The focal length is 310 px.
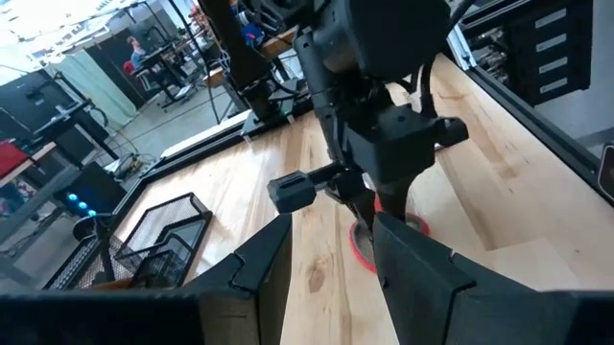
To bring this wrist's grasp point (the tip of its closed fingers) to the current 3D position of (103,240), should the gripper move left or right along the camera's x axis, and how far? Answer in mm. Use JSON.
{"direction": "left", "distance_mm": 286}

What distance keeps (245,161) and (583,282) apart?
53.1 centimetres

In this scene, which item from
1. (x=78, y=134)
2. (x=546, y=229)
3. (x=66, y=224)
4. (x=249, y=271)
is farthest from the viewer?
(x=78, y=134)

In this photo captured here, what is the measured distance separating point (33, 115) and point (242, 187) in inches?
166.10

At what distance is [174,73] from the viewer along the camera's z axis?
506.2cm

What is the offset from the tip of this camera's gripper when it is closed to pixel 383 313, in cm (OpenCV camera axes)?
(5.3, 9.8, 15.2)

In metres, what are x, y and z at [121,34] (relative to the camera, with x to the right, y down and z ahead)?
(-2.811, -2.115, 4.608)

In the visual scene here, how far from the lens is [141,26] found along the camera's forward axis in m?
4.748

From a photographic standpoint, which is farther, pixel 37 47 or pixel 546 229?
pixel 37 47

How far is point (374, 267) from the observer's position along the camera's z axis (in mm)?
297

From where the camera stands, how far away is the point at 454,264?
0.069 metres

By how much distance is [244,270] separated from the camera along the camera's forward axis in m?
0.065

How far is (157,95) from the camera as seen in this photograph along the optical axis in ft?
16.451

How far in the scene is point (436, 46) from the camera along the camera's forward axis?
0.165 metres

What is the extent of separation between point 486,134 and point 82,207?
3.849 meters

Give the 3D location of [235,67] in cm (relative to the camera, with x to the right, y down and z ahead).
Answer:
(-14.3, -20.9, 60.1)

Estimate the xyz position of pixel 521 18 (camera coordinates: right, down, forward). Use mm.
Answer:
(368, -271, 533)

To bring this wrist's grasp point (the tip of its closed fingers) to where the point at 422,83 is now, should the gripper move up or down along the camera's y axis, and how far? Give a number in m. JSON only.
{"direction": "up", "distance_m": 0.084}

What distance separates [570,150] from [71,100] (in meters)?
4.942

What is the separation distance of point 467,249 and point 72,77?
530.7cm

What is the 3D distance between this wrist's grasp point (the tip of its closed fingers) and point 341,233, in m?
0.251

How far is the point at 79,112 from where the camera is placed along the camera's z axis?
3.901 metres

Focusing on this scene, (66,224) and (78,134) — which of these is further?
(78,134)

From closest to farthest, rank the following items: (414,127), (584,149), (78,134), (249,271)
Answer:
1. (249,271)
2. (414,127)
3. (584,149)
4. (78,134)

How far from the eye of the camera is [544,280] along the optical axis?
224 millimetres

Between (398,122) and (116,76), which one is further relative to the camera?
(116,76)

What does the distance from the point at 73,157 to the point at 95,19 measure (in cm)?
221.6
